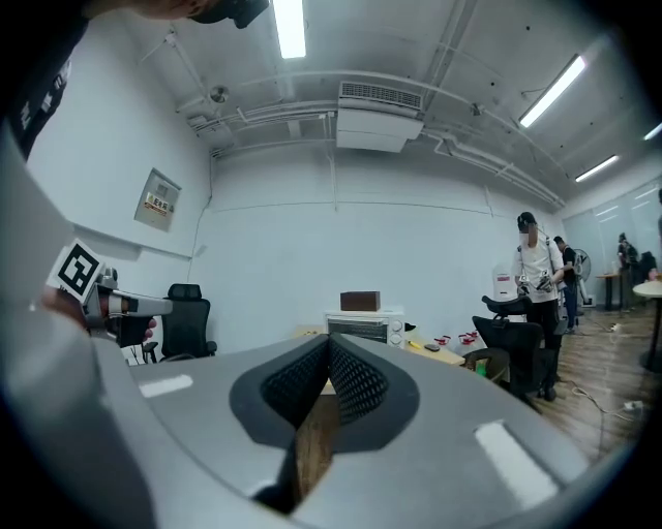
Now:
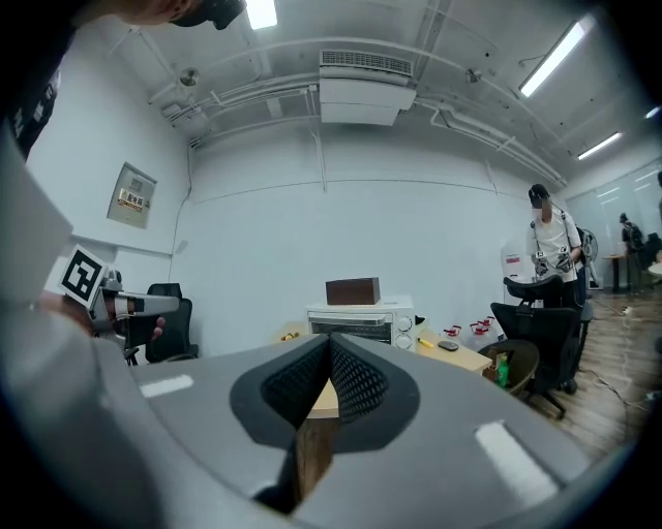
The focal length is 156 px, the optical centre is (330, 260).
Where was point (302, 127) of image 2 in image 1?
[318, 149]
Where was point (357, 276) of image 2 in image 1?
[363, 289]
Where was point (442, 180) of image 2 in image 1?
[441, 204]
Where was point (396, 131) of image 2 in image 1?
[403, 158]
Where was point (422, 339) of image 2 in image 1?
[412, 342]
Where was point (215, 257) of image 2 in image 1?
[234, 263]
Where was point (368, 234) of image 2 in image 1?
[373, 251]
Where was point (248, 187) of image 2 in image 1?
[268, 202]
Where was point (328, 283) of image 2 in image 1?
[342, 294]
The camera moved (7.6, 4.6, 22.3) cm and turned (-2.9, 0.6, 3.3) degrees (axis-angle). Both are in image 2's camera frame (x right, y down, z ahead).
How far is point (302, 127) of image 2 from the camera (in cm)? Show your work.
Same point in image 1: (318, 149)
Lens distortion: too large to triangulate
Estimated depth ≈ 169.0 cm
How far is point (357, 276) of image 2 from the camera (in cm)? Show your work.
Same point in image 1: (363, 289)
Lens distortion: small
With the camera's turn undone = (363, 289) rotated by (2.9, -0.6, -3.3) degrees = (362, 279)
Shift in x = 362 - 357 = 5 px, too small to triangulate
Estimated depth ≈ 144.9 cm
